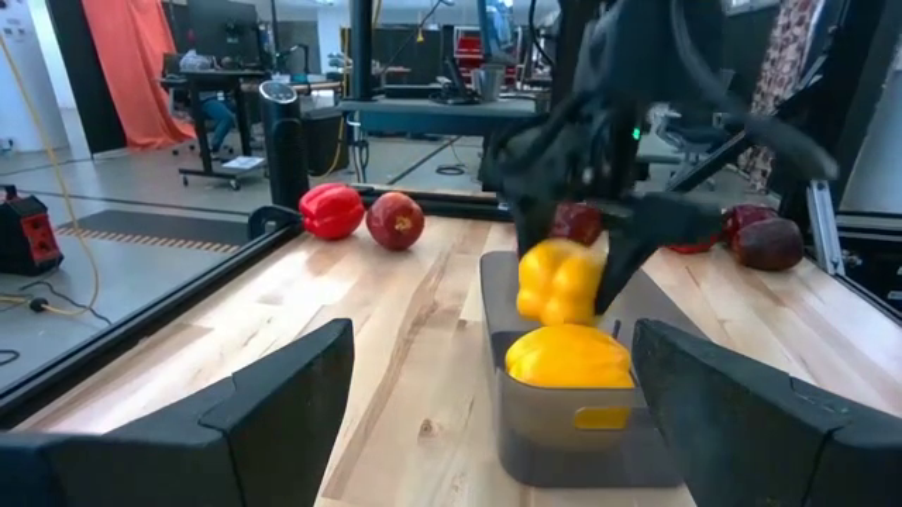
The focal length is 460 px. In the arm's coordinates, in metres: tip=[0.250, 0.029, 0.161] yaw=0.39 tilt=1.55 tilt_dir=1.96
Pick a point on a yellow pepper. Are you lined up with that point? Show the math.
Yellow pepper: pixel (561, 266)
Where the gripper would land if lowered straight down: below the picture
Error right in the picture ≈ 0.073 m
Error up in the picture ≈ 0.227 m
Picture right, in the arm's axes = (cos(yaw), sin(yaw)) = (cos(0.39), sin(0.39)) = (0.925, 0.380)
Picture up, in the arm's axes = (-sin(yaw), cos(yaw)) = (-0.380, 0.925)
Move = error right * picture right + error up * picture up = 0.073 * (0.925, 0.380) + 0.227 * (-0.380, 0.925) = (-0.019, 0.238) m
New position = tip + move = (0.250, 0.029) + (-0.019, 0.238) = (0.231, 0.267) m
Length of the move = sqrt((-0.019)^2 + 0.238^2) = 0.239 m
Lined up (within 0.02 m)? 0.239 >= 0.02, so no
